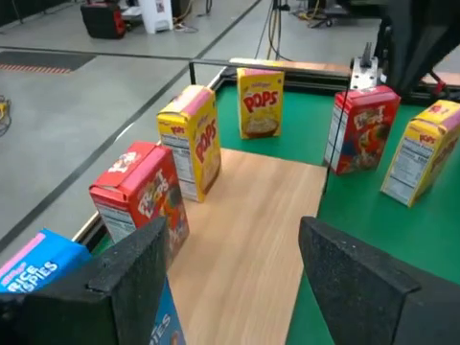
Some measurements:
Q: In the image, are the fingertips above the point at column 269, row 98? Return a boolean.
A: False.
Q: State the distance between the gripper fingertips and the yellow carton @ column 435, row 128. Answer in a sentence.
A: The yellow carton @ column 435, row 128 sits 35.3 cm from the gripper's fingertips.
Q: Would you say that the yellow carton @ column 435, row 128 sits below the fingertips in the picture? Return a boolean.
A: False.
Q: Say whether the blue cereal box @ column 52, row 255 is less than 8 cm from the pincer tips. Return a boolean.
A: false
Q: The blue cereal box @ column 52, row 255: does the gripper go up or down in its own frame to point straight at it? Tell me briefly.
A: Go down.
